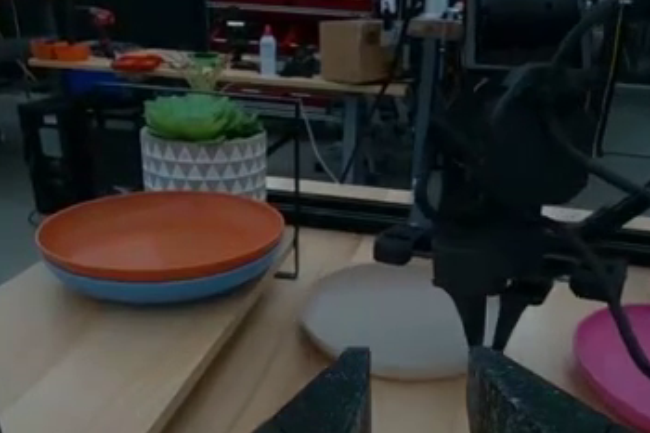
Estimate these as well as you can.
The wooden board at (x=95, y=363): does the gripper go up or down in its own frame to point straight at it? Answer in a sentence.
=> For pointing at the wooden board at (x=95, y=363), the required vertical shift in the end effector's frame is down.
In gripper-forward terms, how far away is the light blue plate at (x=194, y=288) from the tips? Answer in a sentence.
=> The remaining forward travel before the fingers are even with the light blue plate at (x=194, y=288) is 32.0 cm.
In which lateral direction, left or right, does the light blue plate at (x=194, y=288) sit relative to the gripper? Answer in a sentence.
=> The side of the gripper that the light blue plate at (x=194, y=288) is on is the left.
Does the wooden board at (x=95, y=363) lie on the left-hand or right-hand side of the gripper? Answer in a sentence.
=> To grasp the wooden board at (x=95, y=363), the jaws have to slide left.
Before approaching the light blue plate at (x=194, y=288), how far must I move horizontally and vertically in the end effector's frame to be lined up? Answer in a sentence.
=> In the end effector's frame, pointing the fingers straight at the light blue plate at (x=194, y=288) calls for a shift of 14.5 cm to the left and 10.7 cm down.
